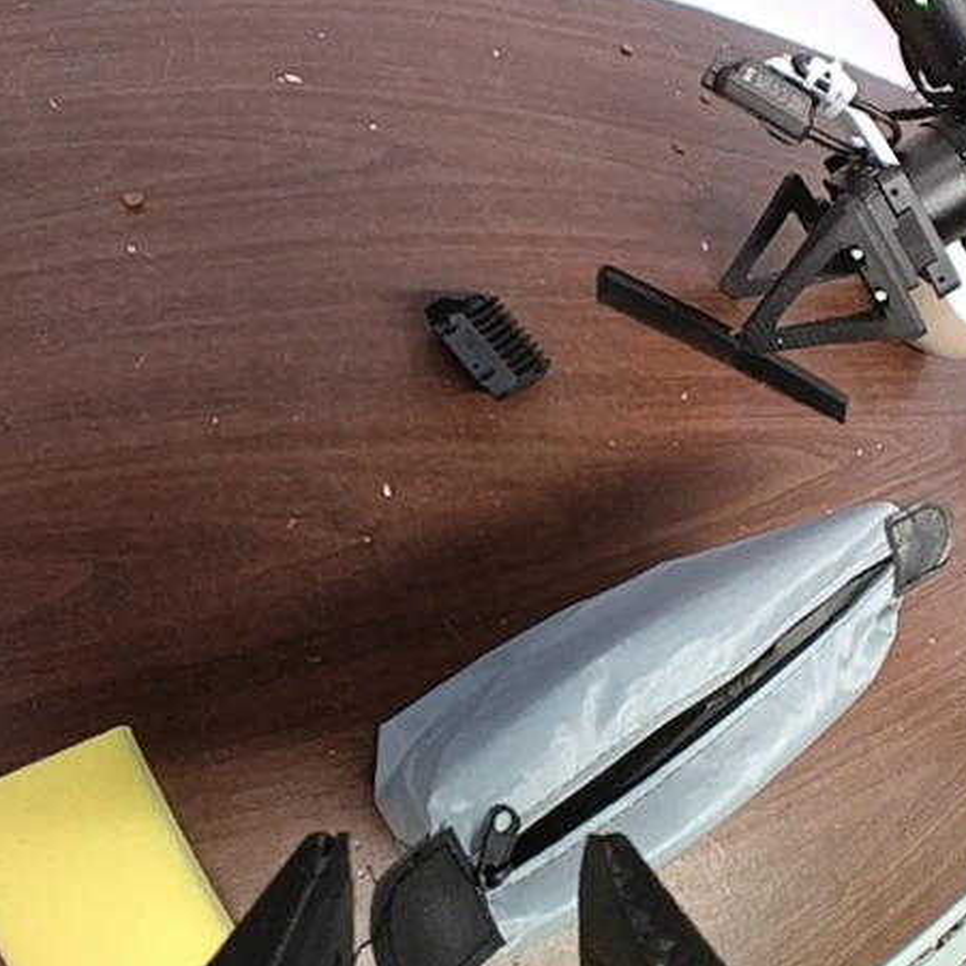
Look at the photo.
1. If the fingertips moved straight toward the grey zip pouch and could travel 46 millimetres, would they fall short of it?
Yes
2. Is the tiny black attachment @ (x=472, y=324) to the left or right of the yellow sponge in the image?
Right
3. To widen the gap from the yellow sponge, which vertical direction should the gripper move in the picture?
Up
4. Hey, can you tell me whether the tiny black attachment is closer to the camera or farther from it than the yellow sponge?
Farther
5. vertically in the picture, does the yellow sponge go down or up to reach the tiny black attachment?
Up
